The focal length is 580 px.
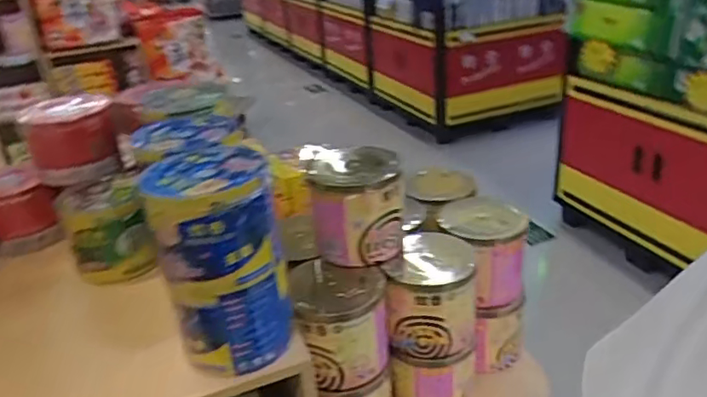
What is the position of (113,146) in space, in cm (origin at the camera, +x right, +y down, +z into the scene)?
(-39.6, -8.7, 95.3)

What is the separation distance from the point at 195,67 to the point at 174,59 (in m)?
0.21

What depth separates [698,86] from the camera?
6.590ft

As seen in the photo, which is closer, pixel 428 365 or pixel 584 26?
pixel 428 365

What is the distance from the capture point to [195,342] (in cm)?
62.7

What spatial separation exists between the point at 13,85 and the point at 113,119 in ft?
5.89

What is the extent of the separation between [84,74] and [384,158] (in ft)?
6.60

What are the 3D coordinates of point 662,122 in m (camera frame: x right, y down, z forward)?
(1.062, -0.262, 1.985)

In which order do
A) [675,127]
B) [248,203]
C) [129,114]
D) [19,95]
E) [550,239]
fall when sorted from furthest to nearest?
[550,239], [19,95], [675,127], [129,114], [248,203]

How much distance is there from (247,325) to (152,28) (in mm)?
2314

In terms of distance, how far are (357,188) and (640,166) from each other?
1.90m

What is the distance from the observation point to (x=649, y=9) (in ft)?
7.08

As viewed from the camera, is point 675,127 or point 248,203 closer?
point 248,203

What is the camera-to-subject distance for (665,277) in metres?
2.45

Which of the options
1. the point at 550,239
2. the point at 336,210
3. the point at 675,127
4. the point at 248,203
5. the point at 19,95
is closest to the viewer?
the point at 248,203

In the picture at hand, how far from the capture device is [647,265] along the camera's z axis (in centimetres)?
247.2

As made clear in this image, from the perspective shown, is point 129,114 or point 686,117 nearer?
point 129,114

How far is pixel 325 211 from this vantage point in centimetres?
79.3

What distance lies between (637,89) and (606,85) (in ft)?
0.39

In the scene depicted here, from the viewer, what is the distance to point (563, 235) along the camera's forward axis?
266.3 cm

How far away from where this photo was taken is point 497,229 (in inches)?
34.40

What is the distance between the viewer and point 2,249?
0.93 m

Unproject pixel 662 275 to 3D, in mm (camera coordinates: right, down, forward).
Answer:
(1319, 329, 2465)
